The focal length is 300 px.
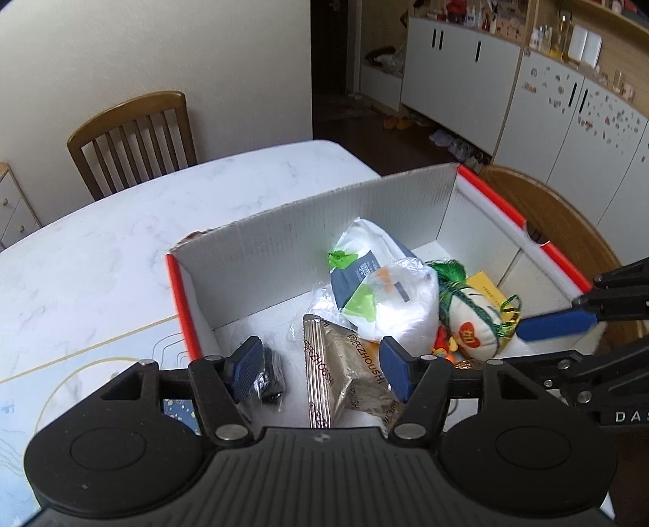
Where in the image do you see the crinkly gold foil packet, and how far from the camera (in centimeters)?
(345, 373), 19.9 centimeters

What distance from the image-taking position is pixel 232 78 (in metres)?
0.915

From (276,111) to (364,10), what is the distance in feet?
6.563

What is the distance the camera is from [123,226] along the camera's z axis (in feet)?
1.216

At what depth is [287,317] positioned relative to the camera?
0.919 feet

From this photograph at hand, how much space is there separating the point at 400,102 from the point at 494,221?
2.422 metres

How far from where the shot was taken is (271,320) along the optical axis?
277 millimetres

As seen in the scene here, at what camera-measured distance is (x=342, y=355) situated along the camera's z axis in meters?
0.209

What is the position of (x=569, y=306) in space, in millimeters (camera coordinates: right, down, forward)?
(210, 32, 192)

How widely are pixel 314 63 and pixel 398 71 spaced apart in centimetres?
77.5

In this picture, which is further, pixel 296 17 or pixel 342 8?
pixel 342 8

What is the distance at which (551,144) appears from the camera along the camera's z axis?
3.951 feet

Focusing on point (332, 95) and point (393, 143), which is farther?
point (332, 95)

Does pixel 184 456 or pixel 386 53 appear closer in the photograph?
pixel 184 456

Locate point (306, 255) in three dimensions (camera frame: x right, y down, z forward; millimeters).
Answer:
(-13, -12, 262)

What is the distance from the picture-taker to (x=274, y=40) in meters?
0.871

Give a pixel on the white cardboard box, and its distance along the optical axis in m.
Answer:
(284,243), 0.242 m

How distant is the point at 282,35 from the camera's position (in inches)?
34.20

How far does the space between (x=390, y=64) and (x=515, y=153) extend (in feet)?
4.431
